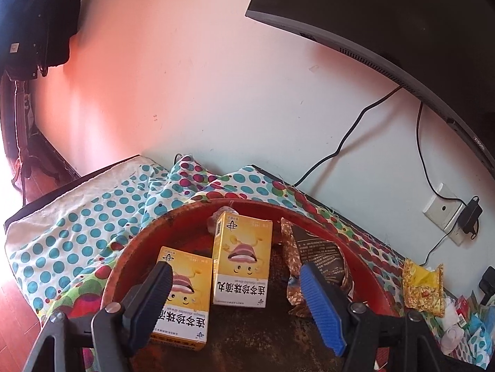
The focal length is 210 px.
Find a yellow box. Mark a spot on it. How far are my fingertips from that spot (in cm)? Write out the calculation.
Where the fingertips would meet: pixel (234, 261), depth ≈ 13.1 cm
Yellow box: pixel (243, 238), depth ≈ 19.8 cm
Ahead = object depth - fingertip depth = 19.8 - 13.1 = 6.7 cm
Right of the fingertips ≈ 0.8 cm
Down from the fingertips ≈ -0.3 cm
Total distance = sqrt(ahead^2 + right^2 + down^2) = sqrt(6.7^2 + 0.8^2 + (-0.3)^2) = 6.8 cm
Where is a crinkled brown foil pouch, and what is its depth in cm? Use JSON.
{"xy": [304, 247], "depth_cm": 21.8}
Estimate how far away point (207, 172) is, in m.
0.49
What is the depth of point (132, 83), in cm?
55.6
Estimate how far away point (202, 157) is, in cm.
55.6
